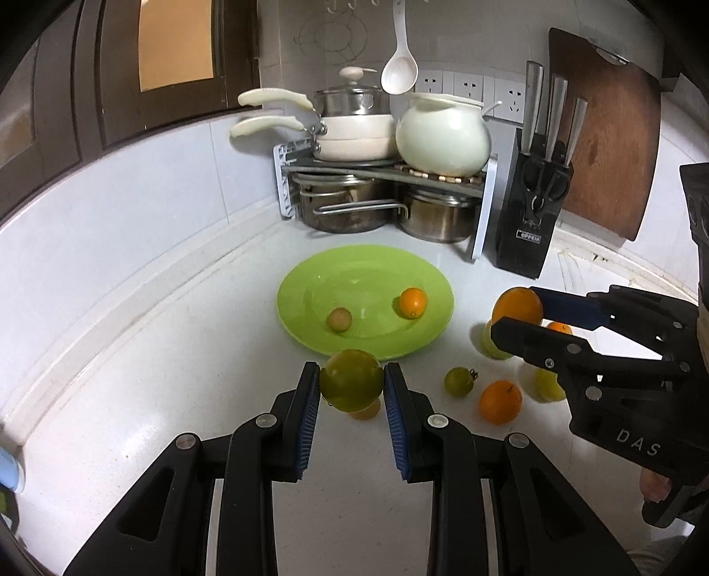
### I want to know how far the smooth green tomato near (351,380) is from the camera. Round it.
11cm

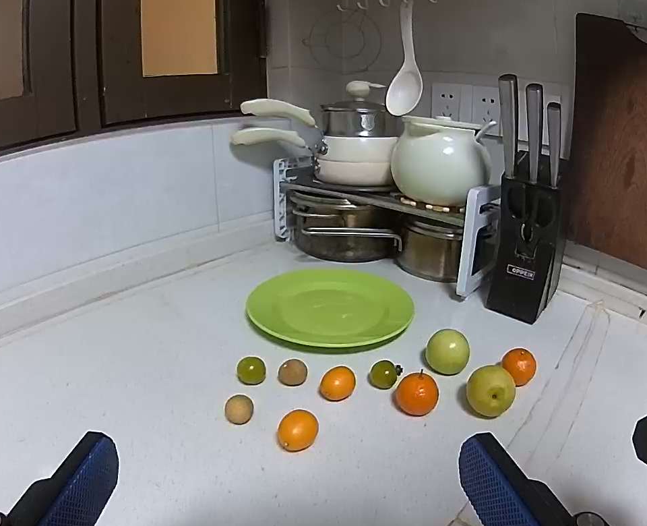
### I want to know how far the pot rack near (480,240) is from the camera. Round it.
61cm

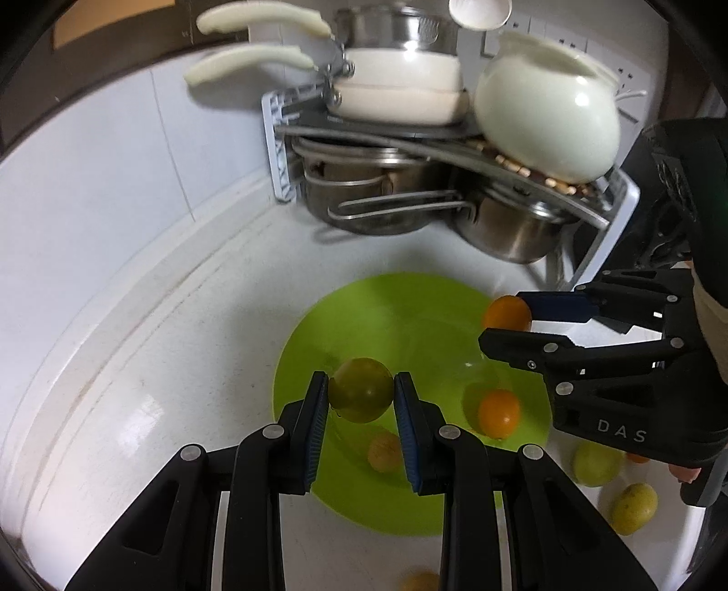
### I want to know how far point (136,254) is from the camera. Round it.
23cm

